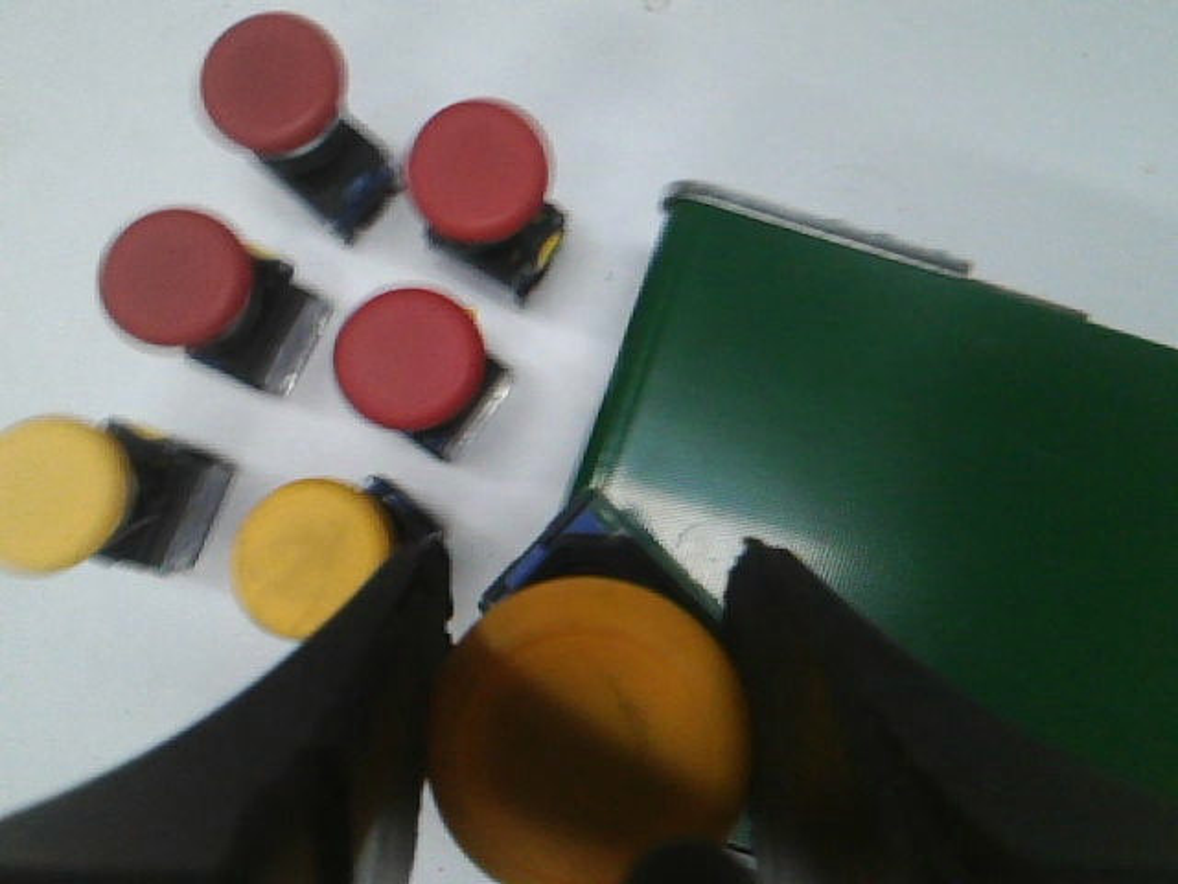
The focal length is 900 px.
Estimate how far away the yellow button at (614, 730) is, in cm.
10.6
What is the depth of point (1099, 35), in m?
0.322
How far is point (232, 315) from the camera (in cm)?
23.2
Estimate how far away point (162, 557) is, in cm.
26.6
